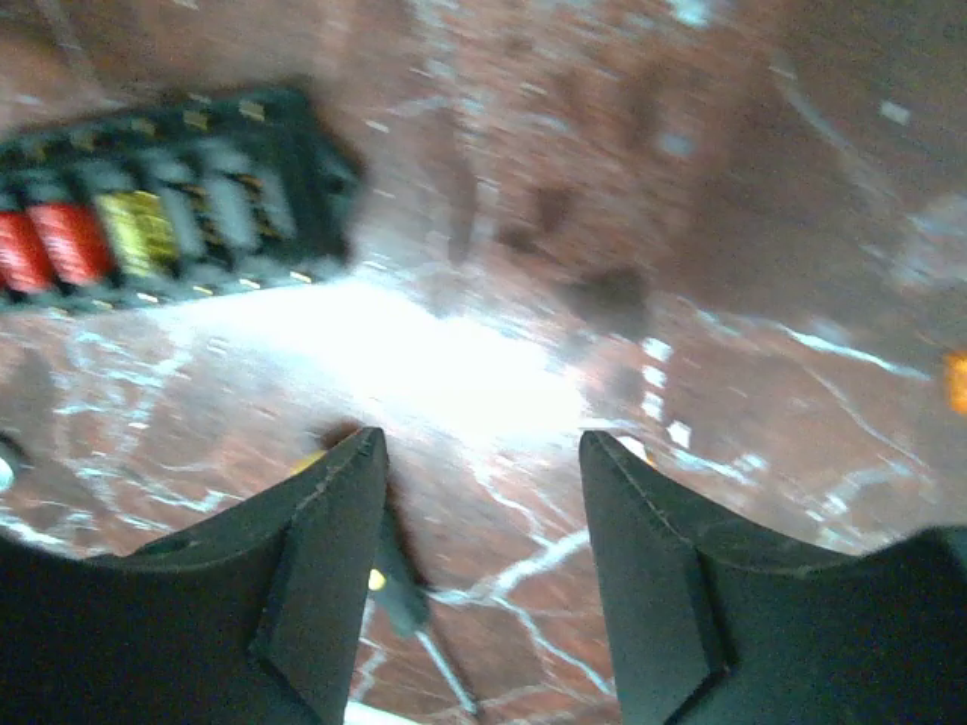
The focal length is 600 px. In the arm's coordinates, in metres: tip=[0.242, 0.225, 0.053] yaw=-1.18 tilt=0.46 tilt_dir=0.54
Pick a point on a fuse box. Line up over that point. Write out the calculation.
Fuse box: pixel (166, 197)
Where the gripper would land: (479, 369)
Gap right in the image ≈ -0.074 m
Gap up in the image ≈ 0.056 m
Image right, in the arm's axes = (cos(yaw), sin(yaw)) = (cos(-1.18), sin(-1.18)) = (0.381, -0.925)
Image up, in the arm's axes = (-sin(yaw), cos(yaw)) = (0.925, 0.381)
Move = gap right * image right + gap up * image up = -0.074 * (0.381, -0.925) + 0.056 * (0.925, 0.381) = (0.024, 0.090) m
Target = tip + move = (0.242, 0.225) + (0.024, 0.090) = (0.266, 0.315) m
Distance to move = sqrt(0.024^2 + 0.090^2) = 0.093 m
Lined up already (within 0.02 m)? 0.093 >= 0.02, so no
